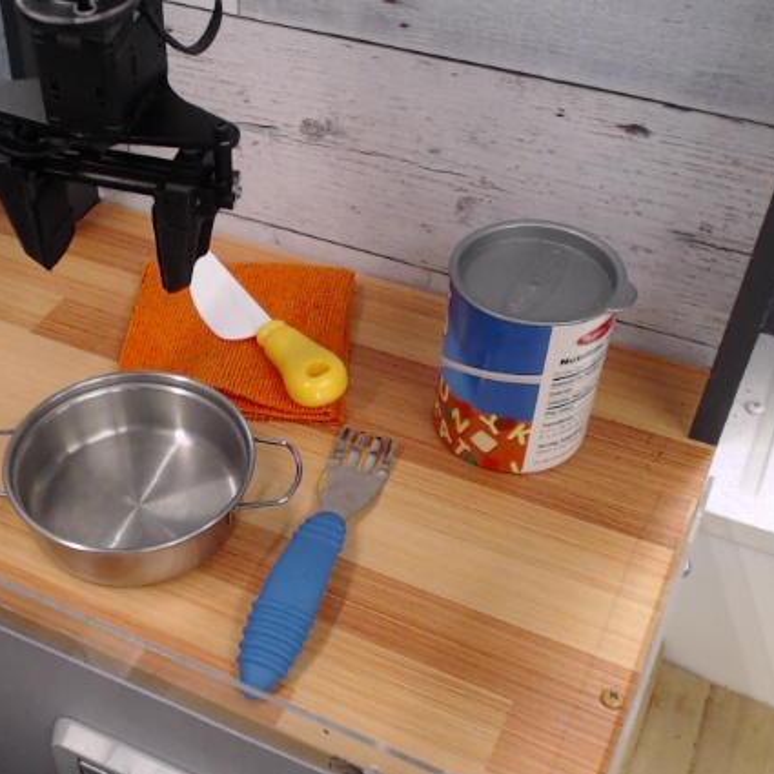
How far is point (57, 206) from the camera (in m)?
0.42
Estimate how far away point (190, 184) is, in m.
0.38
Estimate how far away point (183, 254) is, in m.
0.40
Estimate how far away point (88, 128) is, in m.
0.37
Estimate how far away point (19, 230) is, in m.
0.41
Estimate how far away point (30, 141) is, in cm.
40.1
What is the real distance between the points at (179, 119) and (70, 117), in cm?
3.7
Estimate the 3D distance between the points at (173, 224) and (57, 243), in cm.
6.5
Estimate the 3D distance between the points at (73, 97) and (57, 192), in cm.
6.2
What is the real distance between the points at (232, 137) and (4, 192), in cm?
9.0
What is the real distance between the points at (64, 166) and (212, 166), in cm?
5.4
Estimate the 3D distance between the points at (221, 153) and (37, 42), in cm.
6.9
